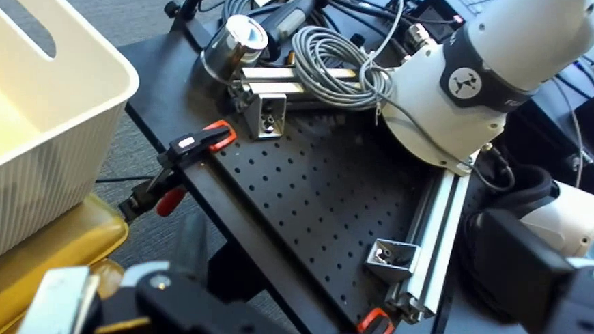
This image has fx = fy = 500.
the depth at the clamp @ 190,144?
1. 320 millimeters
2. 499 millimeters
2. 499 millimeters
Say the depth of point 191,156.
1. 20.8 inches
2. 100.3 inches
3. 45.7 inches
1. 20.8 inches
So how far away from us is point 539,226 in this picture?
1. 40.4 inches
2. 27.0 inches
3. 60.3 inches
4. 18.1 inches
2. 27.0 inches
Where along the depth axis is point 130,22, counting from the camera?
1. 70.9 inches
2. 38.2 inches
1. 70.9 inches
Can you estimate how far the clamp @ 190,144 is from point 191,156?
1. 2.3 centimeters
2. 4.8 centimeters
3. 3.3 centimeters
3. 3.3 centimeters
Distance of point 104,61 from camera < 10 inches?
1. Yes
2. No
2. No
